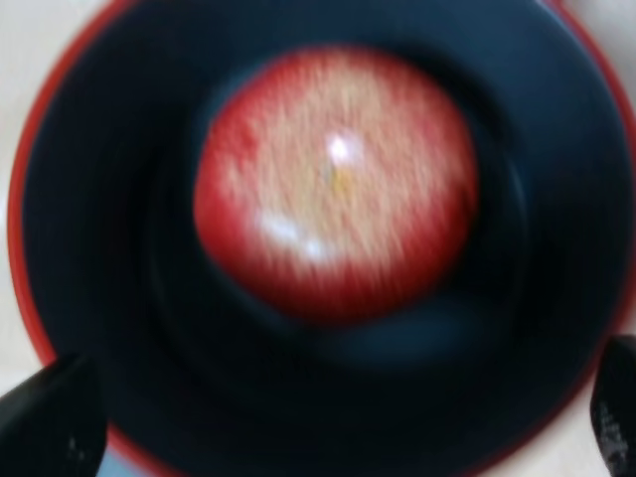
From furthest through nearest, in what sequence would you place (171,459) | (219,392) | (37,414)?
1. (219,392)
2. (171,459)
3. (37,414)

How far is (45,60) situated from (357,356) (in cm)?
15.6

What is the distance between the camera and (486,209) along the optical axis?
208 mm

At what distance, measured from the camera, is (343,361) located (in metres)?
0.207

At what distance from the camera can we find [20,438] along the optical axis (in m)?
0.095

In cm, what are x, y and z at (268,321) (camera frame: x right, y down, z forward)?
(-1.9, 2.8, 20.9)

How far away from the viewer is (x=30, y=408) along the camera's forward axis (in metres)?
0.099

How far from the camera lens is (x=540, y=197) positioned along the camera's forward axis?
0.656 feet

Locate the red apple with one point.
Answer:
(333, 179)

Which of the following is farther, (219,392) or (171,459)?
(219,392)

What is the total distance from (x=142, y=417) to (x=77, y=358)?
65 millimetres

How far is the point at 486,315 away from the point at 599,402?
8.6 centimetres

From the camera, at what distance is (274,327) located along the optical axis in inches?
8.23

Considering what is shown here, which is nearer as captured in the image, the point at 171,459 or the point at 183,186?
the point at 171,459

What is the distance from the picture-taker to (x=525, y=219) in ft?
0.675

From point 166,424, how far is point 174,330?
0.040 metres

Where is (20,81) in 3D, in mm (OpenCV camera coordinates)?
(-111, -59, 222)

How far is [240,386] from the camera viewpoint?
0.678 feet
